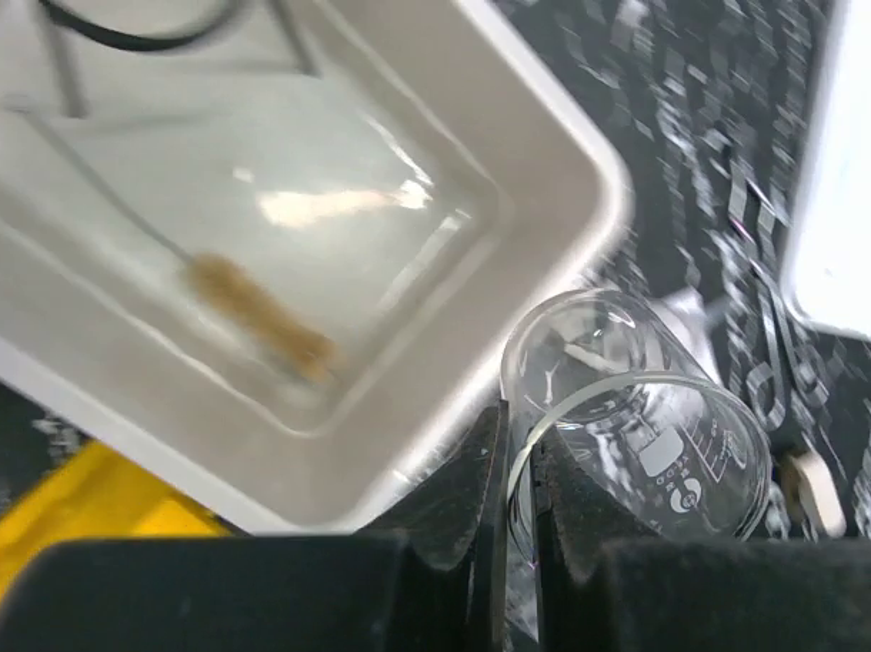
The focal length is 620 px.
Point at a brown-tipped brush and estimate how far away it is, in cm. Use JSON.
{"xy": [223, 286], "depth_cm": 34.0}
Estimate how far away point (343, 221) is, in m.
0.361
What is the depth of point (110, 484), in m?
0.323
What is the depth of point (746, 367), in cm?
49.1
